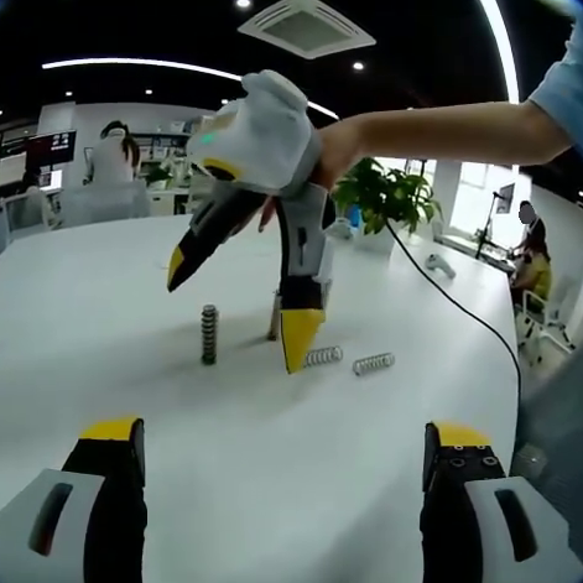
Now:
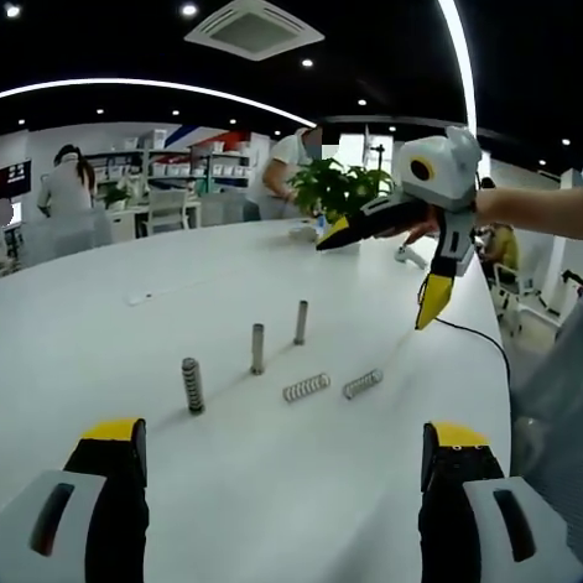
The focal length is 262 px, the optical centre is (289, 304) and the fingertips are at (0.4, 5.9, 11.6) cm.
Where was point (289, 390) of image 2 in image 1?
[301, 357]
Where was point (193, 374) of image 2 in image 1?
[213, 321]
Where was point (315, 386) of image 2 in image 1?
[327, 358]
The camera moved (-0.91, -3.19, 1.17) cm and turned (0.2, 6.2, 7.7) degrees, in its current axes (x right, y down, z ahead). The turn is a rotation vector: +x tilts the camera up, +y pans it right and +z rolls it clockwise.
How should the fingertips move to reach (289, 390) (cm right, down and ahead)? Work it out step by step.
Same point in image 1: (301, 357)
Lens distortion: too large to triangulate
Estimated depth ≈ 25.1 cm
Right of the camera ≈ 0.0 cm
Down from the camera ≈ 8.6 cm
Offset = (right, down, depth) − fingertips = (0.0, 8.6, 25.1) − (0.4, 5.9, 11.6) = (-0.4, 2.7, 13.5) cm
Would closing now pinch that exact spot? no
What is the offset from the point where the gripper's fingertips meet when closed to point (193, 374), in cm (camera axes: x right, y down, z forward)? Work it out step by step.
Same point in image 1: (213, 321)
Lens distortion: too large to triangulate
Estimated depth ≈ 20.0 cm
Right of the camera ≈ -7.9 cm
Down from the camera ≈ 5.8 cm
Offset = (right, down, depth) − fingertips = (-7.9, 5.8, 20.0) − (0.4, 5.9, 11.6) = (-8.3, -0.1, 8.4) cm
Would closing now pinch that exact spot? no
